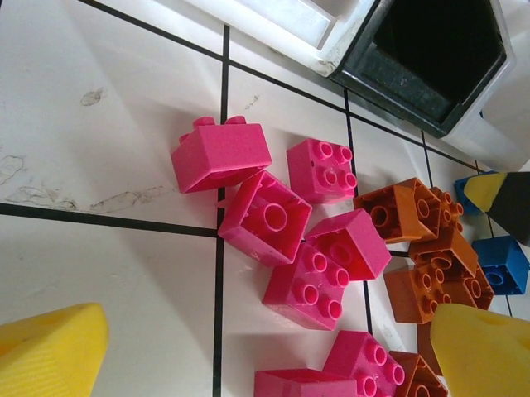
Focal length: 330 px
Operator: If a robot cleared objects in order of distance from the camera, farthest first, would the blue lego at (505,264) be cleared before the pink lego at (216,156)?
Robot: yes
Operator: With y measured upward from the image's bottom edge, is the y of the pink lego at (216,156) less than the y of the pink brick at (346,237)?
Robot: no
Operator: Looking from the camera, on which side of the blue lego at (505,264) would you find the pink brick at (346,237), right or left?
Robot: left
Operator: Which side edge, left or right, could the magenta brick at (356,357) reach only after the longer sideways trip?
Robot: left
Operator: Measuring how far the blue lego at (505,264) is from the pink lego at (216,156), with the tape's end hooked on the blue lego at (505,264), which way does the tape run across the photo: left or right?
Robot: left
Operator: To guide a person at the camera from the magenta brick at (356,357) to the pink lego at (216,156), do I say go right or left?
Robot: left
